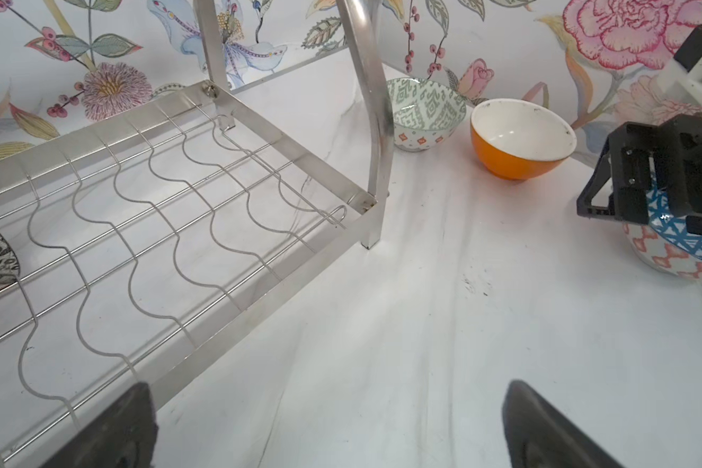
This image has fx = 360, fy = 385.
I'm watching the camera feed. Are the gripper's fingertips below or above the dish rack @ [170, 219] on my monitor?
below
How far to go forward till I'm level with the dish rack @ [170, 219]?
26.7 centimetres
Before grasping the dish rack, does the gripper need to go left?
yes
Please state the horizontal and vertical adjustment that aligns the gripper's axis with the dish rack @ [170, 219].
left 16.8 centimetres / down 9.8 centimetres
